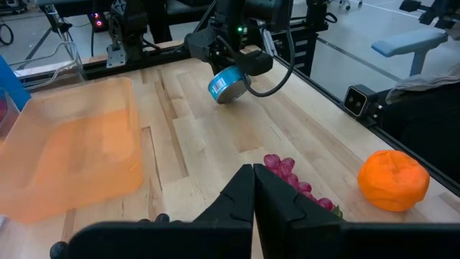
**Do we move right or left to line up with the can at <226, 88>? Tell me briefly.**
Pretty sure it's left.

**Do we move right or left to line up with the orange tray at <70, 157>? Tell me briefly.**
Pretty sure it's left.

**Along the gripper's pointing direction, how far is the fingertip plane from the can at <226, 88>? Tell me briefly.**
Something like 344 millimeters.

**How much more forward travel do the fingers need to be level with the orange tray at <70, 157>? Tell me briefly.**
269 millimeters or so.

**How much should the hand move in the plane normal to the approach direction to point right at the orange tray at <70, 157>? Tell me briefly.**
It's 295 millimeters left and 125 millimeters down.

